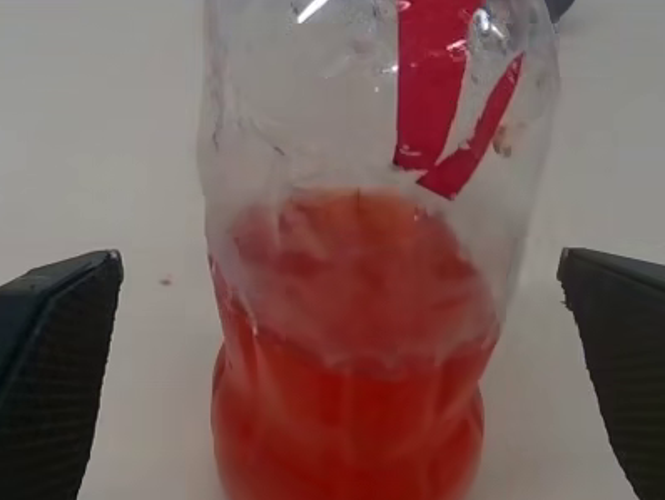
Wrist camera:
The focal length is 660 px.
distance from camera to the surface at <381, 305> (mm):
107
the surface at <371, 209>-the surface at <229, 480> closer to camera:
surface at <371, 209>
the surface at <346, 392> distance from viewpoint (mm):
119
the surface at <76, 407> distance to camera (mm):
79
depth reading for the surface at <253, 370> (mm):
130
the surface at <336, 323> z distance from camera (mm):
111
